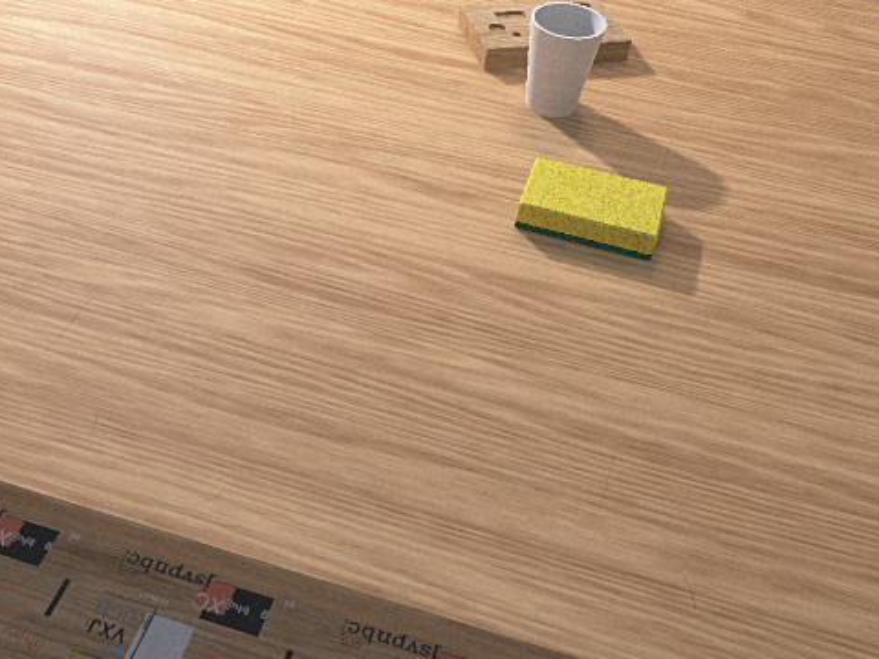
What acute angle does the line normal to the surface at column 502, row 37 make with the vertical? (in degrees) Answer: about 5 degrees
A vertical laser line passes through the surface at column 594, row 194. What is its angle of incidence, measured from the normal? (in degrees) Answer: about 0 degrees
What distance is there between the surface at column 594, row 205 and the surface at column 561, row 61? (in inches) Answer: about 6.7 in
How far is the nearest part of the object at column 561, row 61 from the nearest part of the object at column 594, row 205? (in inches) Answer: about 4.1 in
